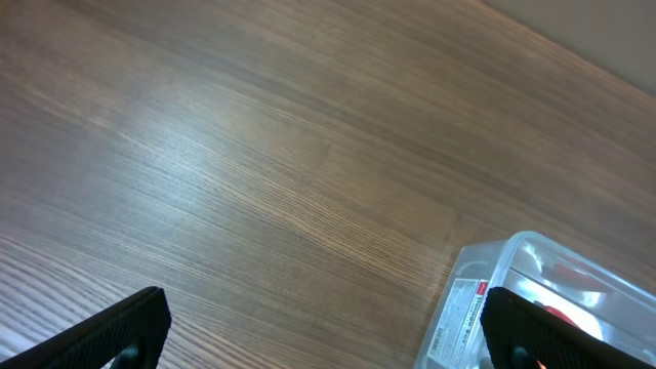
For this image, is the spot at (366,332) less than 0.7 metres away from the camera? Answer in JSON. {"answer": true}
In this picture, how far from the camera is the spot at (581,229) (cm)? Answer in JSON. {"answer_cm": 39.5}
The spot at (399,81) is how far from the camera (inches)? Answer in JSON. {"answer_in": 15.6}
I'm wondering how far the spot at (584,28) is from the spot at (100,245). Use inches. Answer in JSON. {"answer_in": 24.2}
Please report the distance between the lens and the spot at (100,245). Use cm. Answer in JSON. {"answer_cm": 31.5}
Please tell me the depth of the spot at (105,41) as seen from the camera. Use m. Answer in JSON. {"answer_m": 0.353}
